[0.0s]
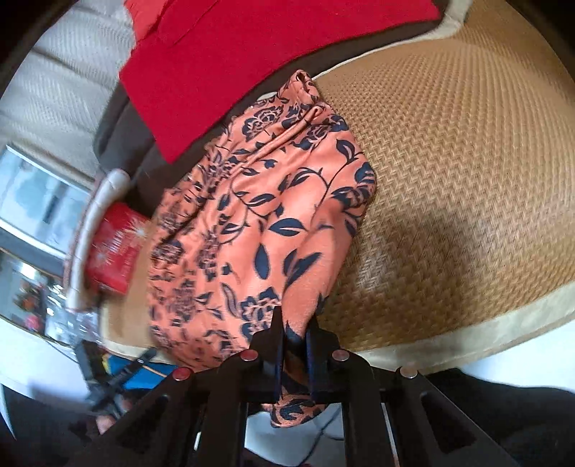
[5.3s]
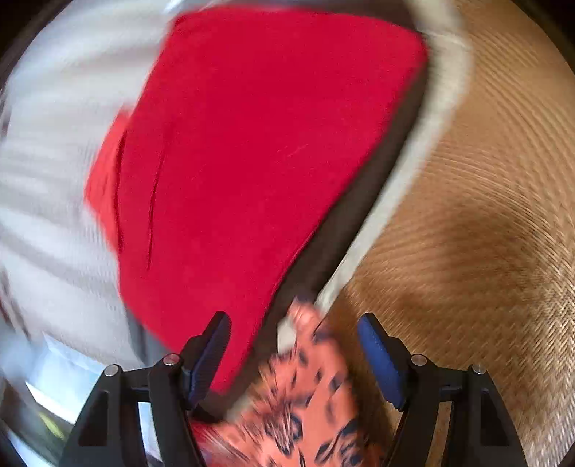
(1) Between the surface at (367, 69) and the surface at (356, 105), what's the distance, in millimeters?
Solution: ~64 mm.
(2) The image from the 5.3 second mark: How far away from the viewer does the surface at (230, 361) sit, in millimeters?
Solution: ~498 mm.
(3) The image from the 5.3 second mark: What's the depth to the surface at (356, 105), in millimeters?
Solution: ~262 mm.
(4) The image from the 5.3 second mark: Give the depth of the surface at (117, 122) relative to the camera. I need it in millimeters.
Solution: ~589 mm.
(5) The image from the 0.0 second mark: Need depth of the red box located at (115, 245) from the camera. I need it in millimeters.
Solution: ~664 mm.
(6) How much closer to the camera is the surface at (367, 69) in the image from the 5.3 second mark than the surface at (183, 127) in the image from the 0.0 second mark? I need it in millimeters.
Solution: 318 mm.
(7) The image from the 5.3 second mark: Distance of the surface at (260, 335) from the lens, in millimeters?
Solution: ~444 mm.
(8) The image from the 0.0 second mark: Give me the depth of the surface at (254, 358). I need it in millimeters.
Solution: ~77 mm.
